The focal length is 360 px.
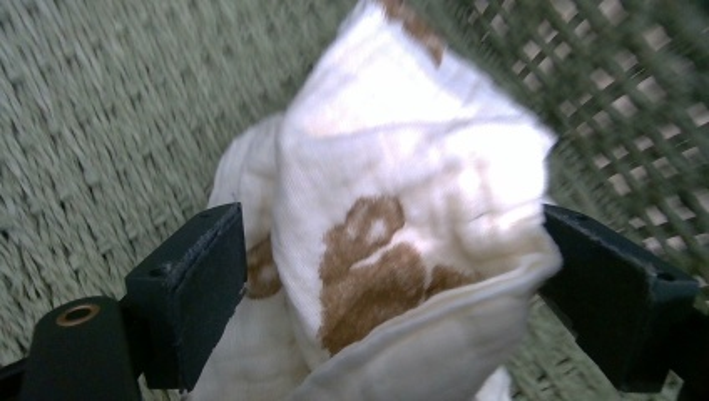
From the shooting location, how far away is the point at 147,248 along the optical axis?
0.444 ft

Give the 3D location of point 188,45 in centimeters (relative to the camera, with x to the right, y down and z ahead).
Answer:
(-7.1, -6.6, 15.3)

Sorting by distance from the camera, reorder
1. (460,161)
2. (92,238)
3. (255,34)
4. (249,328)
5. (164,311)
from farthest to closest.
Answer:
(255,34) > (92,238) > (249,328) > (460,161) > (164,311)

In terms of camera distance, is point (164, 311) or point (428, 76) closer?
point (164, 311)

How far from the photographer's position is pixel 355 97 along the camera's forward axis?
0.094 meters

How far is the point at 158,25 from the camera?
0.155m

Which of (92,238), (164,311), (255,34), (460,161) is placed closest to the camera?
(164,311)

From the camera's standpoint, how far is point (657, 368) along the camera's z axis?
65mm

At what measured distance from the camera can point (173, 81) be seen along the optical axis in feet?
0.491

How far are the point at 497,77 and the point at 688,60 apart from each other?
0.217 ft

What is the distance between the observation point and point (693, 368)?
0.199 ft

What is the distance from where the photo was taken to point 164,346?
0.065 m

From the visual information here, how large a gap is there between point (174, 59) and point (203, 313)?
122 millimetres

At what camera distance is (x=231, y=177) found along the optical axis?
127mm

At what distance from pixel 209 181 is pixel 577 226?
12.4 centimetres

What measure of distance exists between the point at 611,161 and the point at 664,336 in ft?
0.291

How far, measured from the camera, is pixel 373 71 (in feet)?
0.317

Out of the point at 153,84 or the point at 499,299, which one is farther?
the point at 153,84

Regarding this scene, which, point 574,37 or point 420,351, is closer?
point 420,351

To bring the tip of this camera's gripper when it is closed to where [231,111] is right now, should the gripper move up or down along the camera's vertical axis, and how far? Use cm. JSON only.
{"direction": "up", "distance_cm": 4.4}

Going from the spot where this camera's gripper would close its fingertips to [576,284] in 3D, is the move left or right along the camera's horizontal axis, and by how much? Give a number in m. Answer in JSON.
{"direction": "right", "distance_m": 0.039}

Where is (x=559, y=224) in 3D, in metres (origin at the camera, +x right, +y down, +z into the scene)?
(0.047, 0.006, 0.083)

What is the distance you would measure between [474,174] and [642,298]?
4.0 cm

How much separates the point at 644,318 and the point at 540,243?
24mm

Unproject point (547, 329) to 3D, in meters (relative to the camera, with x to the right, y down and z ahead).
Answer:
(0.073, 0.049, 0.137)

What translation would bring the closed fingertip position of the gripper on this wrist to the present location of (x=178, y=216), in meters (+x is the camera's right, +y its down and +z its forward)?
(-0.077, -0.001, 0.025)

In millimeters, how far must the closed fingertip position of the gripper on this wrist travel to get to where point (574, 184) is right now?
88
